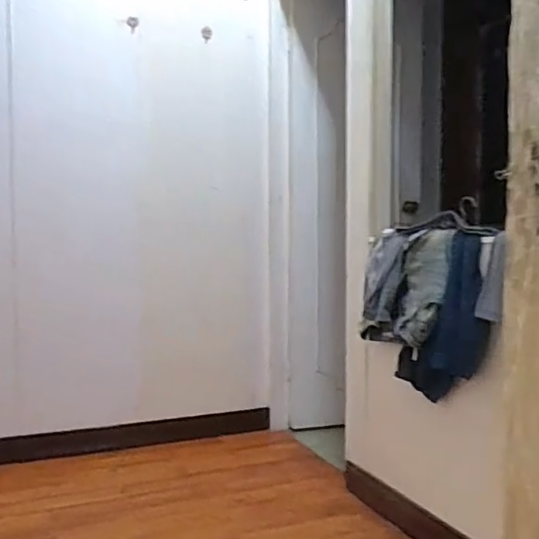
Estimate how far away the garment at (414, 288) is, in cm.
152.3
